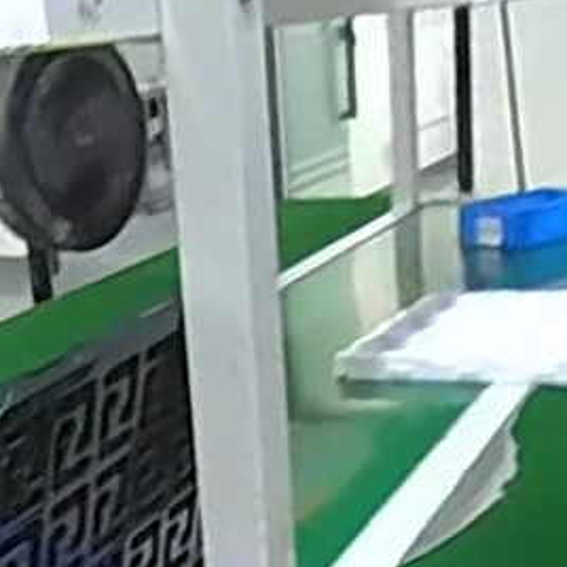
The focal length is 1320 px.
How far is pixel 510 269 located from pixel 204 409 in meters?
1.566

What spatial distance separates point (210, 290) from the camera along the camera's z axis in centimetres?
70.1

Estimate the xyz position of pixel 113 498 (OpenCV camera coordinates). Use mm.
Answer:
(-90, 113, 689)

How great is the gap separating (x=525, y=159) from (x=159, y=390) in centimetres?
226.0

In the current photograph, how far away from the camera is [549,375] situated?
138.8 cm

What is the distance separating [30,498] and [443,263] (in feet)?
7.380

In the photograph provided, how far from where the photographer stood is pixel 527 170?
289.9 cm

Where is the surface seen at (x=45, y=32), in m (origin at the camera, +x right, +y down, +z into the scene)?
(-0.104, -0.108, 0.582)

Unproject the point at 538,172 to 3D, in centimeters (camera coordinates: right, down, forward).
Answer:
(52.8, -22.6, 287.0)

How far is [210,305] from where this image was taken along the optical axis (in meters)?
0.703

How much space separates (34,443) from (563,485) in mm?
595

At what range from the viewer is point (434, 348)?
60.77 inches

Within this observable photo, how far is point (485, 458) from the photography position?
1176 mm

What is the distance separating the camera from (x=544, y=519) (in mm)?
1022

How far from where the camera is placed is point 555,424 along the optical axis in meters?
1.227

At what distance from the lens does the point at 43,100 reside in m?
2.032
